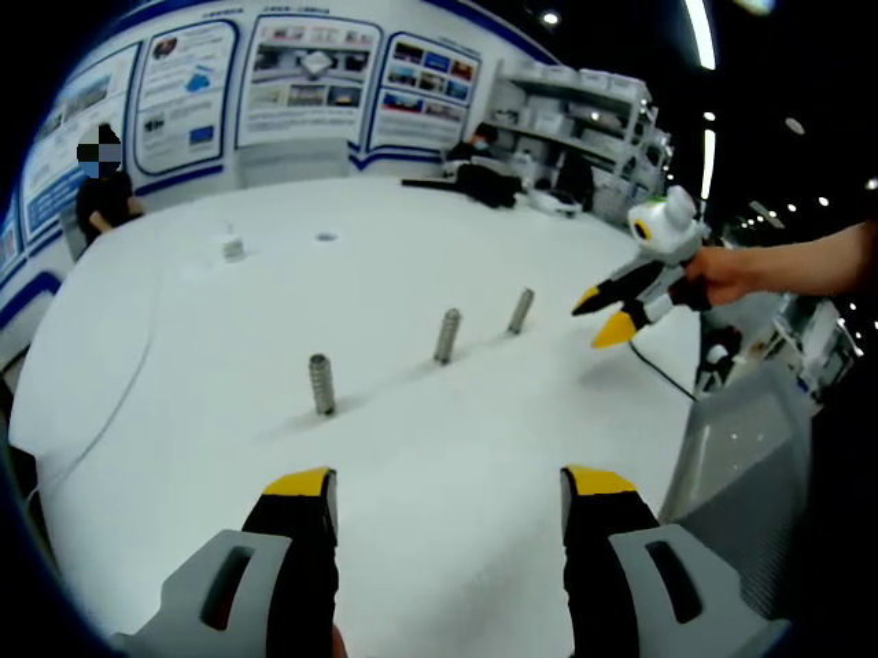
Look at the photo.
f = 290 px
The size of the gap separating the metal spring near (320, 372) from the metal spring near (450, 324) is 10.6cm.
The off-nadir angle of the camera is 53°.
